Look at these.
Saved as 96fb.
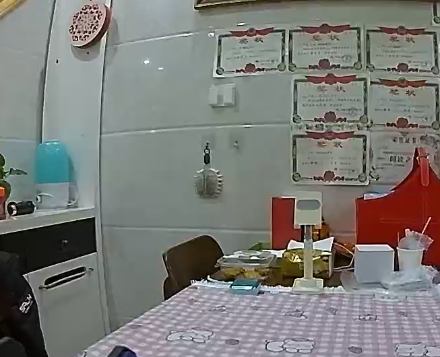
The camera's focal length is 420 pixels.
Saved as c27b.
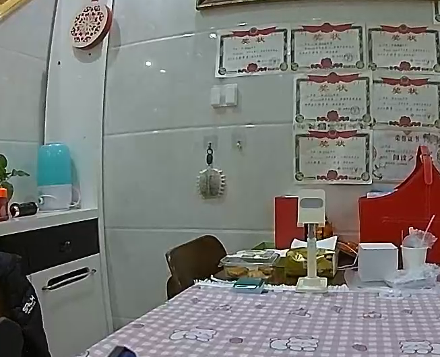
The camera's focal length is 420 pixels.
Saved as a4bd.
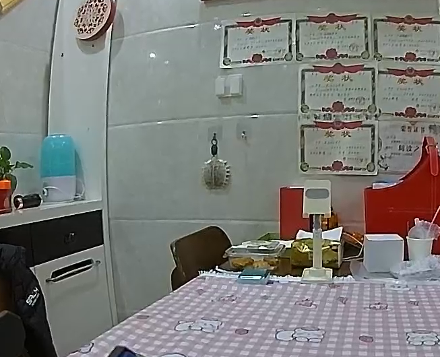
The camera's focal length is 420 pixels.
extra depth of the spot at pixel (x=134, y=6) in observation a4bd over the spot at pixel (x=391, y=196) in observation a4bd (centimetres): 56
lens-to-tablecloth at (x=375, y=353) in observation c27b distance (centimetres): 56
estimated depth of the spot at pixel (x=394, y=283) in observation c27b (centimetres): 90
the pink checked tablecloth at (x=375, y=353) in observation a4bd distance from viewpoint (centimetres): 53
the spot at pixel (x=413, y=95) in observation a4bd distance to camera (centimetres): 134
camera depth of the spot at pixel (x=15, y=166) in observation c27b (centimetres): 170
